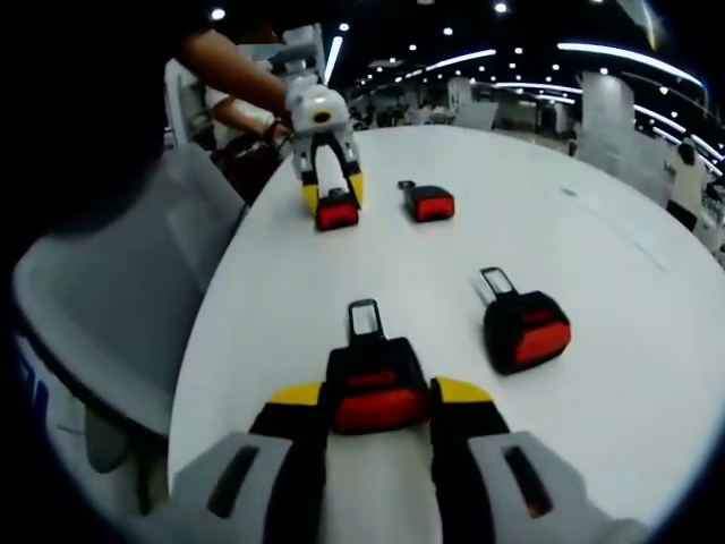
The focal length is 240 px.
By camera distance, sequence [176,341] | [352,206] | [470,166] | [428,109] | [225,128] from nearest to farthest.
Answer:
[176,341] → [352,206] → [470,166] → [225,128] → [428,109]

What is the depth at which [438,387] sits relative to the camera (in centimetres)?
9.8

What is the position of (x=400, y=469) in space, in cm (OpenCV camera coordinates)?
(1.5, 9.6, 9.0)

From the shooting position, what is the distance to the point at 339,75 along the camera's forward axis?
441.8 cm

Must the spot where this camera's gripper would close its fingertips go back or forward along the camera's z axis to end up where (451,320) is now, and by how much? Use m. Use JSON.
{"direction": "forward", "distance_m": 0.035}

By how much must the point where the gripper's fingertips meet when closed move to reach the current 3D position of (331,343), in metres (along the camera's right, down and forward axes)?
(-0.031, -0.016, 0.033)

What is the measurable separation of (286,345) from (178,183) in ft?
1.02

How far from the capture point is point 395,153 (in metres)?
0.62

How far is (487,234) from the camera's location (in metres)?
0.24

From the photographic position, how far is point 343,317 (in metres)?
0.18

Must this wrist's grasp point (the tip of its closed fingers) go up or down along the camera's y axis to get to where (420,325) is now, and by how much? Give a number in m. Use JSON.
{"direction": "up", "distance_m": 0.029}

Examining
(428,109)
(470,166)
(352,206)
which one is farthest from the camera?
(428,109)

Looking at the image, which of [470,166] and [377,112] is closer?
[470,166]

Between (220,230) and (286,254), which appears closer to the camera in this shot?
(286,254)

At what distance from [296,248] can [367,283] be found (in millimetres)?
110

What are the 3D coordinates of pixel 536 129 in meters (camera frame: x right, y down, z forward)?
(3.729, -3.342, 3.626)

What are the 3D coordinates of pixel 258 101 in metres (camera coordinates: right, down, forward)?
(-0.193, -0.304, 0.294)

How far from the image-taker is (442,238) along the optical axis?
0.24 m

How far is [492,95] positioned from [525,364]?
20.894 ft

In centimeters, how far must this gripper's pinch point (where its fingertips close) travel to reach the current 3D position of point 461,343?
6.1

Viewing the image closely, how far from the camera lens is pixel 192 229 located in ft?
0.86

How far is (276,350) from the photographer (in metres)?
0.16

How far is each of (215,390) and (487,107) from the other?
1815mm

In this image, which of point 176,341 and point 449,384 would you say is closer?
point 449,384

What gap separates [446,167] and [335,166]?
0.29 m

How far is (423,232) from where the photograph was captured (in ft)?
0.84

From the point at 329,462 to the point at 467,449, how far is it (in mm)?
81
